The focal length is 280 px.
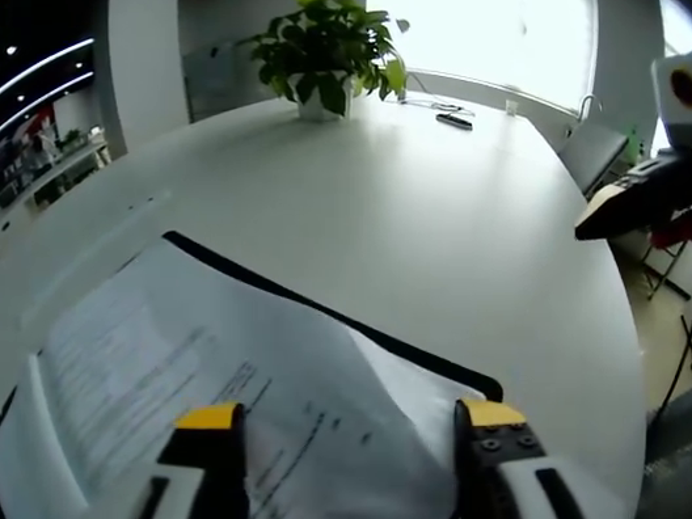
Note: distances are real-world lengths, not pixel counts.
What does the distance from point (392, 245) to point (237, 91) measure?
3.05m

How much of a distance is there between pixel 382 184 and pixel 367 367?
0.784 feet

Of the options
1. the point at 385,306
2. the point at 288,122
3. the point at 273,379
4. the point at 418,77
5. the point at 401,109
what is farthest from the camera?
the point at 418,77

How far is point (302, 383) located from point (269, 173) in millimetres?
299

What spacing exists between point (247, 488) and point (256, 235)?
7.93 inches

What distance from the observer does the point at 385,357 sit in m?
0.14

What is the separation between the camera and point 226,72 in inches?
88.97

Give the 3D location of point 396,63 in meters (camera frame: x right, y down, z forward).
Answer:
(0.121, -0.488, 0.551)

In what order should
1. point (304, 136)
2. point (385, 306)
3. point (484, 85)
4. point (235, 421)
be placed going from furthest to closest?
point (484, 85), point (304, 136), point (385, 306), point (235, 421)

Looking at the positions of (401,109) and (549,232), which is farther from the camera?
(401,109)

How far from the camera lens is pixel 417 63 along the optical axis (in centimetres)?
172.3

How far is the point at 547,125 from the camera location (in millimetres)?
1471

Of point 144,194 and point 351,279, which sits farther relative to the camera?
point 144,194

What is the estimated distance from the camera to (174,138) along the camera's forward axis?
0.66m

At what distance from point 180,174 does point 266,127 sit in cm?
28.0

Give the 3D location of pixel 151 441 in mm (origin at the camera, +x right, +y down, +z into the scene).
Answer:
(-101, 90, 91)

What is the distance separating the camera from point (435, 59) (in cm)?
164.8

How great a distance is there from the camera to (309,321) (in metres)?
0.15

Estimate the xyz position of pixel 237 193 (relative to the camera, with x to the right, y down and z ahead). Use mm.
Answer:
(-130, -81, 310)

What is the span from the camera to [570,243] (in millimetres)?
240

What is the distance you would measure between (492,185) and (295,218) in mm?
269

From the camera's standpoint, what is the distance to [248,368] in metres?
0.13

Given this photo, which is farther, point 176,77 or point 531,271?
point 176,77
